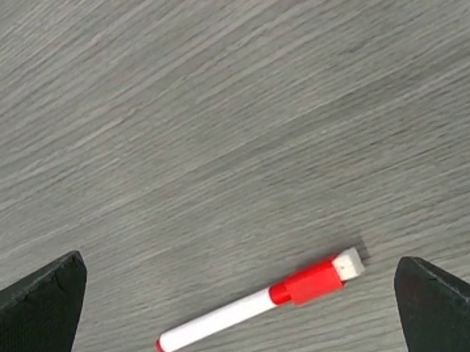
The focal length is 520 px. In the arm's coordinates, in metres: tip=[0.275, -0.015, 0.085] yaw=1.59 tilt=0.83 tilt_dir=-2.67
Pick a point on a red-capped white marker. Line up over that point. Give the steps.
Red-capped white marker: at (330, 273)
Where the gripper would land: (321, 221)
Error right in the picture ≈ 0.008 m
Error up in the picture ≈ -0.018 m
Picture right, in the arm's axes = (cos(yaw), sin(yaw)) = (cos(1.59), sin(1.59)) = (-0.019, 1.000)
Picture up, in the arm's axes = (-sin(yaw), cos(yaw)) = (-1.000, -0.019)
Move = error right · picture right + error up · picture up = 0.008 · (-0.019, 1.000) + (-0.018) · (-1.000, -0.019) = (0.018, 0.008) m
New position = tip + move = (0.275, -0.015) + (0.018, 0.008) = (0.293, -0.007) m
Distance to move = √(0.018² + 0.008²) = 0.01970 m
Lined up before moving (within 0.02 m)? 0.01970 < 0.02, so yes
